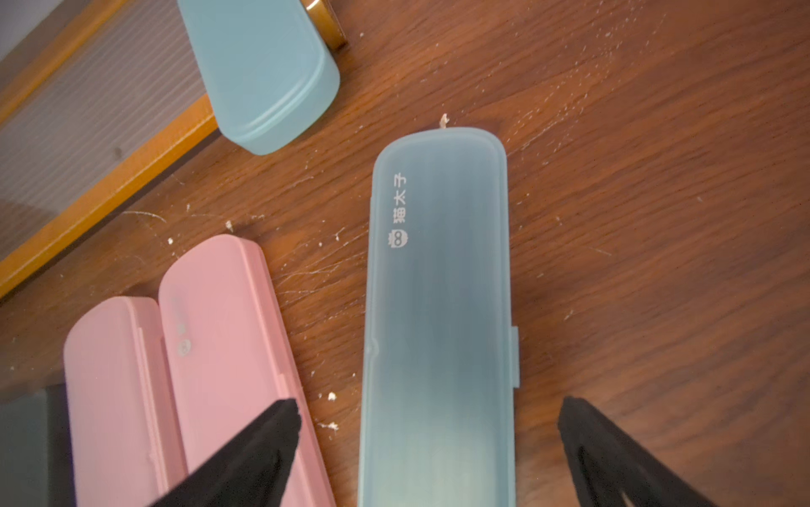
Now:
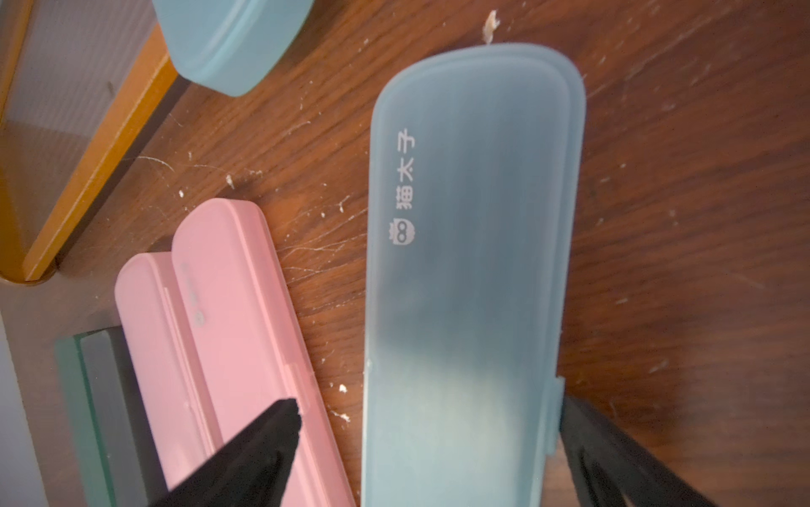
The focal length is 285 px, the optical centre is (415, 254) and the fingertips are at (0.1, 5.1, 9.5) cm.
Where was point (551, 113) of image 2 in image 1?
[488, 165]
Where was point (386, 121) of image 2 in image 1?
[384, 169]
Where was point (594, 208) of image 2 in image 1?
[516, 219]
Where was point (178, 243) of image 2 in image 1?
[168, 279]
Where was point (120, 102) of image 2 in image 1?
[130, 163]
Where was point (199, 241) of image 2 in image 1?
[200, 270]
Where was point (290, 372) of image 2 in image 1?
[284, 381]
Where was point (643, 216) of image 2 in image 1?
[543, 221]
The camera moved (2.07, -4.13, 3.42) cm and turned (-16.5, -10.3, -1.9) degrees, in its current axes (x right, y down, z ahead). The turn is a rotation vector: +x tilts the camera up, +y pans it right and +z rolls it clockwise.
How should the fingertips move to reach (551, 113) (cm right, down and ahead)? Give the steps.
Same point in image 1: (488, 165)
Lens distortion: small
With the camera's turn undone = (488, 165) rotated by (16.5, 10.3, 1.9) degrees = (568, 56)
Parallax in y = 56 - 113 = -57 px
Pixels from centre = 56 - 254 = -198 px
Depth = (focal length × move down - pixels from centre × move ahead) / parallax = (285 × (-4.13) - (-198) × 3.42) / (-57) = (-1177.05 - (-677.16)) / (-57) = -499.89 / (-57) = 8.8 cm
Right of the camera ≈ 4.2 cm
Down from the camera ≈ -4.1 cm
From the fingertips = (right, down, depth) - fingertips = (4.2, -4.1, 8.8) - (0.1, 5.1, 9.5) = (4.1, -9.2, -0.7) cm
Would the fingertips close on that exact spot? no
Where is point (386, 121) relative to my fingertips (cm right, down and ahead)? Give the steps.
Same point in image 1: (384, 169)
Lens distortion: small
With the camera's turn undone = (384, 169) rotated by (16.5, 10.3, 1.9) degrees = (440, 68)
Parallax in x = 440 - 386 = 54 px
Pixels from centre = 440 - 415 = 25 px
Depth = (focal length × move right - pixels from centre × move ahead) / parallax = (285 × 2.07 - 25 × 3.42) / 54 = (589.95 - 85.5) / 54 = 504.45 / 54 = 9.3 cm
Right of the camera ≈ -1.0 cm
Down from the camera ≈ -4.1 cm
From the fingertips = (right, down, depth) - fingertips = (-1.0, -4.1, 9.3) - (0.1, 5.1, 9.5) = (-1.1, -9.2, -0.2) cm
Would the fingertips close on that exact spot? no
